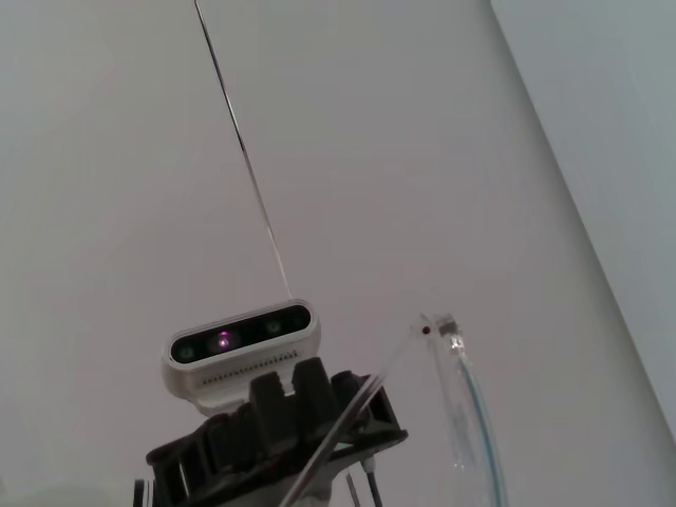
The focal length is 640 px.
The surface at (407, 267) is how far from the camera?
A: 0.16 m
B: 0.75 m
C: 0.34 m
B
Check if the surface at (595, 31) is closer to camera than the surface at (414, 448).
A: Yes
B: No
A
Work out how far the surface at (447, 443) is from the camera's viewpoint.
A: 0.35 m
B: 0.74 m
B
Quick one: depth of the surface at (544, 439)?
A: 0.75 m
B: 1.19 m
A
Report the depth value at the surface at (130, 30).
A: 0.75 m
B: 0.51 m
A
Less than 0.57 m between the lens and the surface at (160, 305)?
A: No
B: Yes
A
